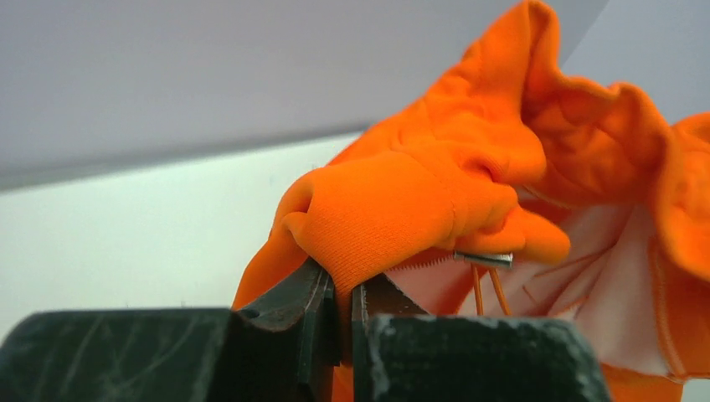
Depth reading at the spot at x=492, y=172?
Approx. 129 mm
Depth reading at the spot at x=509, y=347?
Approx. 31 mm
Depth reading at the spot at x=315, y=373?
Approx. 68 mm
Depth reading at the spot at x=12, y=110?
Approx. 496 mm
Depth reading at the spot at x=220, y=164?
Approx. 666 mm
